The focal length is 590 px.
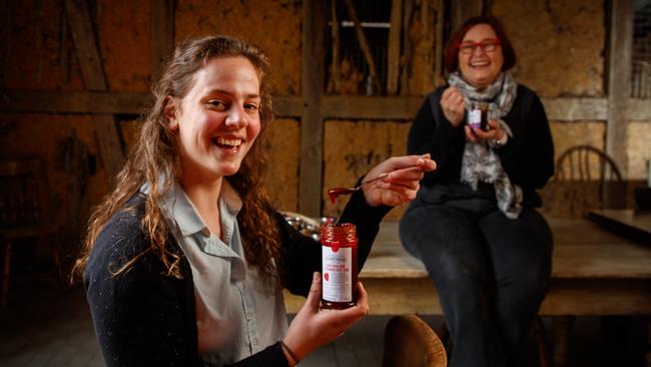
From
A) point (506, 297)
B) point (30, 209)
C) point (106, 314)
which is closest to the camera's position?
point (106, 314)

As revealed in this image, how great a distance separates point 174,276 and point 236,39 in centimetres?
59

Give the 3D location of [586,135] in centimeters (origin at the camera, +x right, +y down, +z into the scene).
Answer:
(211, -39, 482)

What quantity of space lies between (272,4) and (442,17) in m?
1.34

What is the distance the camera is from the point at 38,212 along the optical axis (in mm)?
4504

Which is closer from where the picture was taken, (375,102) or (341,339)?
(341,339)

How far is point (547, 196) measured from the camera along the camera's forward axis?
487cm

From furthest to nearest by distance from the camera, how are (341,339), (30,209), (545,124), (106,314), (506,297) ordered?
(30,209), (341,339), (545,124), (506,297), (106,314)

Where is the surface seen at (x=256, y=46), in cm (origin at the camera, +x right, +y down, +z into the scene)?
(-17, -34, 150)

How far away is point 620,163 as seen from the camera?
484 centimetres

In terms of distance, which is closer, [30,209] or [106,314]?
[106,314]

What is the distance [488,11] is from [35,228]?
3.73 metres

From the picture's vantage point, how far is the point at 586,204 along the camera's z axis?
4.89 m

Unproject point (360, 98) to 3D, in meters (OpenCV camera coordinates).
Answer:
(0.27, -0.67, 4.70)

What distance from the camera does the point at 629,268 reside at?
2.49 metres

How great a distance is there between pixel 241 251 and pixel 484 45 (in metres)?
1.81

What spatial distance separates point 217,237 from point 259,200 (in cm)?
24

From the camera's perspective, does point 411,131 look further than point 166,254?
Yes

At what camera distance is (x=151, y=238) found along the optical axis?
1.23 meters

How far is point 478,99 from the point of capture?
9.26ft

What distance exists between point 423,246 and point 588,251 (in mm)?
888

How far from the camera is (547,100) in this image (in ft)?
15.5

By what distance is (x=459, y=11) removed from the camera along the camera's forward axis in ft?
15.3
